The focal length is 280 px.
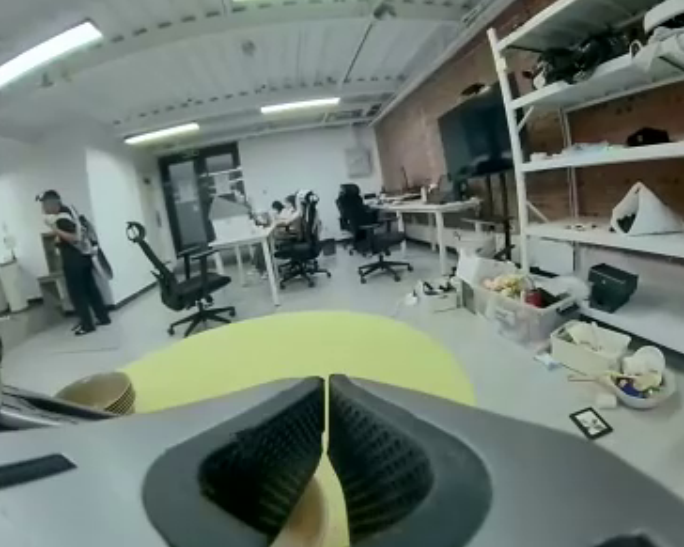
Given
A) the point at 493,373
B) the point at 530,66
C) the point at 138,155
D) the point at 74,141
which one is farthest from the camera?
the point at 138,155

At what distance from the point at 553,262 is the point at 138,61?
4.869 meters

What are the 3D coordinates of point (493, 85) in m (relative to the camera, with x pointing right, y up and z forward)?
(1.362, 1.610, 2.026)

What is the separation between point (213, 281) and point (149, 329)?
3.898 ft

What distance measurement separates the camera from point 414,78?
154.01 inches

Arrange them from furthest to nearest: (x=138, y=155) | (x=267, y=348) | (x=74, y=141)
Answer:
(x=138, y=155), (x=74, y=141), (x=267, y=348)

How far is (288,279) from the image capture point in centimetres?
401.3

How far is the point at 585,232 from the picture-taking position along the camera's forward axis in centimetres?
139.5

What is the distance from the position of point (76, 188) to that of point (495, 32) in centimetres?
547.5

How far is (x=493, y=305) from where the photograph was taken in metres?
1.777

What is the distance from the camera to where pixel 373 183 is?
18.426 feet

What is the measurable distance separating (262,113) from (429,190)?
3425 millimetres

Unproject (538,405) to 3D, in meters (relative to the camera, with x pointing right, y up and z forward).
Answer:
(0.921, -0.637, 1.164)

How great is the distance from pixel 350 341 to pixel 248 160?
5422 mm

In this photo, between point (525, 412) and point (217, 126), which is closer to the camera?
point (525, 412)

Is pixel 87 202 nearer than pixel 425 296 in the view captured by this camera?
No

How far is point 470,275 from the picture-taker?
202.1 cm

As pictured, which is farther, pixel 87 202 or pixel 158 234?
pixel 158 234

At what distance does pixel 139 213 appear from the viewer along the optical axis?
467.1 centimetres

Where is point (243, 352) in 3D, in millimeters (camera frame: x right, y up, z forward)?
(-188, -155, 526)

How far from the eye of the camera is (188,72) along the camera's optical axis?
2.913 metres

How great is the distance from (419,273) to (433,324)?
1.374 metres

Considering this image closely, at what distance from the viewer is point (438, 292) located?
2369 mm
